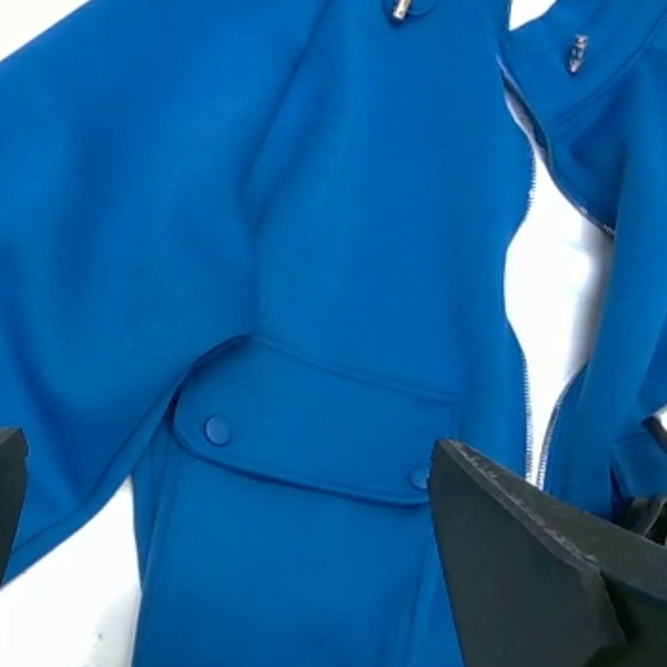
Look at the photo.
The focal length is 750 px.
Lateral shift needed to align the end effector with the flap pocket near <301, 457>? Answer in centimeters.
3.0 centimeters right
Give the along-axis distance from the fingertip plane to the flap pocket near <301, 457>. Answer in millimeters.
126 millimeters
